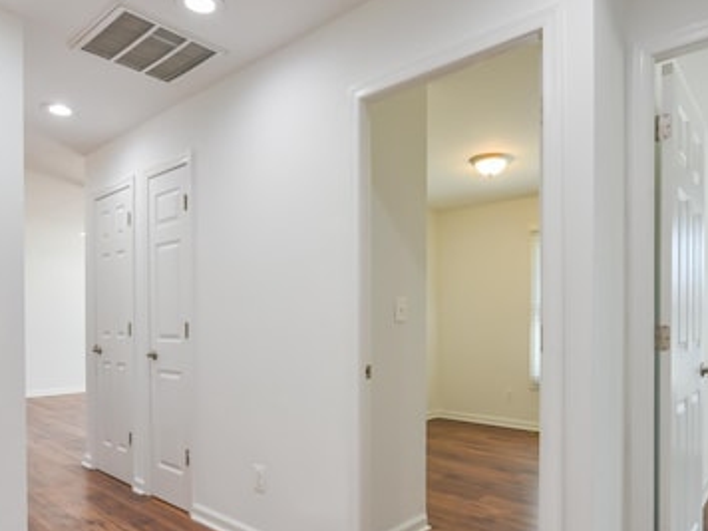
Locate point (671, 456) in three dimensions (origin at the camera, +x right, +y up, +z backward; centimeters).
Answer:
(121, -73, -185)

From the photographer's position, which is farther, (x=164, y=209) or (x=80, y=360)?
(x=80, y=360)

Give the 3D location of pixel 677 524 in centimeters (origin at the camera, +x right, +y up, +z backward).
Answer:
(128, -102, -188)

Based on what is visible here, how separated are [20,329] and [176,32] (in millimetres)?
1577

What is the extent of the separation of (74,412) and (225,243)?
16.0ft

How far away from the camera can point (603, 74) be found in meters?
1.73

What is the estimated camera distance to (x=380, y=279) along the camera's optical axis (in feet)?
8.73

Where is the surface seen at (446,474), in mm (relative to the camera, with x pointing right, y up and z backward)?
(745, -1685, -3924)

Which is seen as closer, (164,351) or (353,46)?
(353,46)

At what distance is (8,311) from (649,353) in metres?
2.68

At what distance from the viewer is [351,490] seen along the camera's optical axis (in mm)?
2176

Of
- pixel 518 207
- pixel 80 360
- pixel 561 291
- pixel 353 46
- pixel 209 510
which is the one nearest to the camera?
pixel 561 291

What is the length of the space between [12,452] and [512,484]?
3162mm

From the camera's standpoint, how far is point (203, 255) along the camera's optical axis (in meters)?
3.10

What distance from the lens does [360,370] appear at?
2.21 metres

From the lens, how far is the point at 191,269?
317cm

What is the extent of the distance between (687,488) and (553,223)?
139 cm

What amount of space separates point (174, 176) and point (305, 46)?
128 centimetres

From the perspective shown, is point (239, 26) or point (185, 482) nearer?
point (239, 26)

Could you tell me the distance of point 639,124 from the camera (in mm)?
1926

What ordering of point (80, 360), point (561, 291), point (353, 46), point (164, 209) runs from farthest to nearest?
point (80, 360) > point (164, 209) > point (353, 46) > point (561, 291)

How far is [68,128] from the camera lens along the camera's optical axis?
392 centimetres

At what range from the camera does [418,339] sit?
2.90 metres
